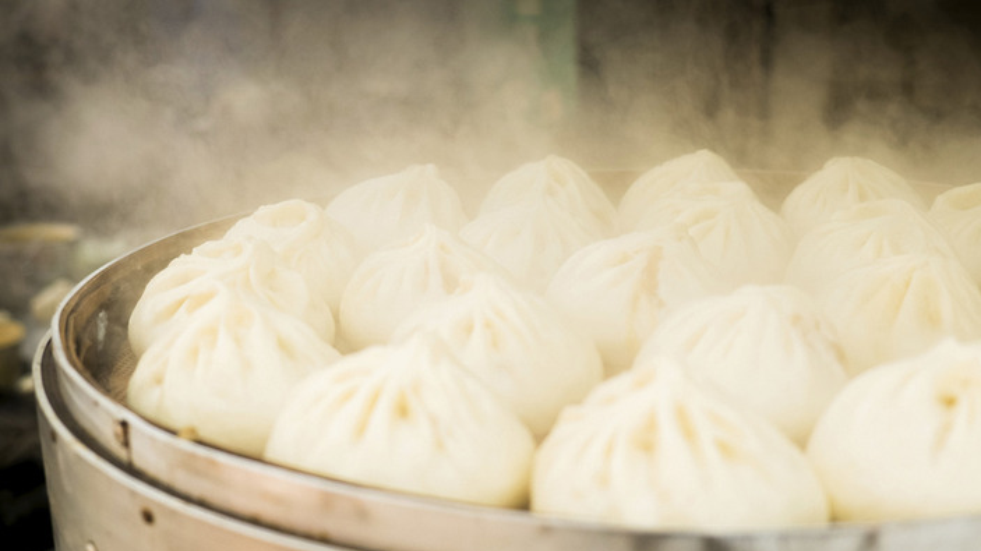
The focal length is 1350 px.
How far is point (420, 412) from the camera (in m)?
0.433
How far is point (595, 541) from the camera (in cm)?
36.9
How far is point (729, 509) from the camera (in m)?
0.399
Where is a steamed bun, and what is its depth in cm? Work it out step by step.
Location: (671, 459)
Edge pixels: (543, 442), (819, 484)
Size in the image = sqrt((819 - 543)^2 + (484 - 442)^2) = 279 px
Actual size ≈ 8.5 cm
Depth = focal length * actual size / size in the image = 1350 * 8.5 / 279 = 41.1 cm
